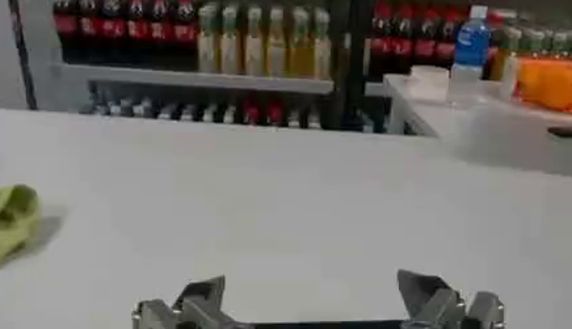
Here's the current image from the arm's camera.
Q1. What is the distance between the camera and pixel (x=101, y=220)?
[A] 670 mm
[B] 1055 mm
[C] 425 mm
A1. C

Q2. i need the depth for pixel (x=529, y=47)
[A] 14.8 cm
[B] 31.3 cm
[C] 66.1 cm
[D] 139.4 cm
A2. D

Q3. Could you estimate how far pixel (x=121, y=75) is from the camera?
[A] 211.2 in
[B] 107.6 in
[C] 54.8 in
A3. C

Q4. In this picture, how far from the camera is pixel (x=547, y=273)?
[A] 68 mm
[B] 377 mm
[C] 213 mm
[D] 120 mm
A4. B

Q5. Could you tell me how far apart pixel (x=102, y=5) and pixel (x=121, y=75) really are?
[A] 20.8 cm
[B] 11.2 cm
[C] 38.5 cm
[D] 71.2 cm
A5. A

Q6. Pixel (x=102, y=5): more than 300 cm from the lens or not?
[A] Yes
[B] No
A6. B

